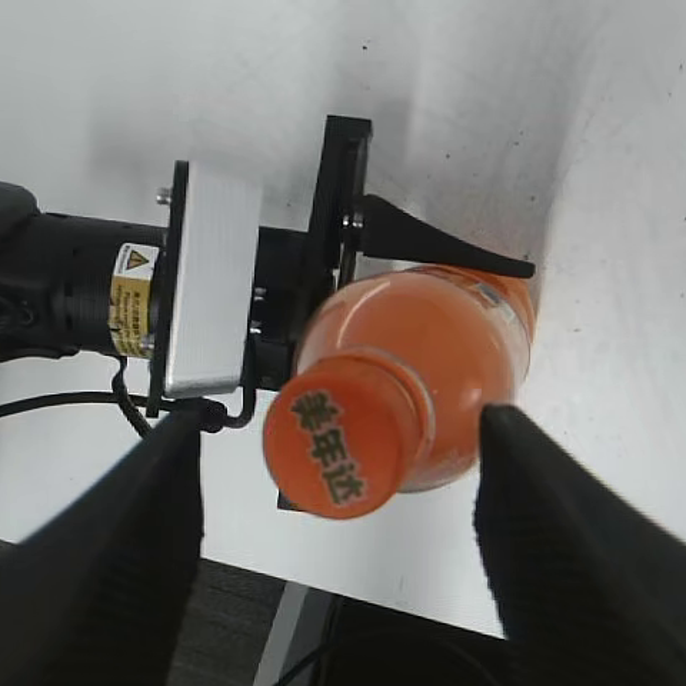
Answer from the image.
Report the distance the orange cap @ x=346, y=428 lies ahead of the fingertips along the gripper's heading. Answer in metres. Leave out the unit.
0.012
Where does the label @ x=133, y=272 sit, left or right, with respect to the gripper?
left
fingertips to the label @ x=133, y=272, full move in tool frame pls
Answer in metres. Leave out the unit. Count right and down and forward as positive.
[-0.079, 0.026, 0.165]
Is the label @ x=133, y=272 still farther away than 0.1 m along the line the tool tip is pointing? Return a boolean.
true
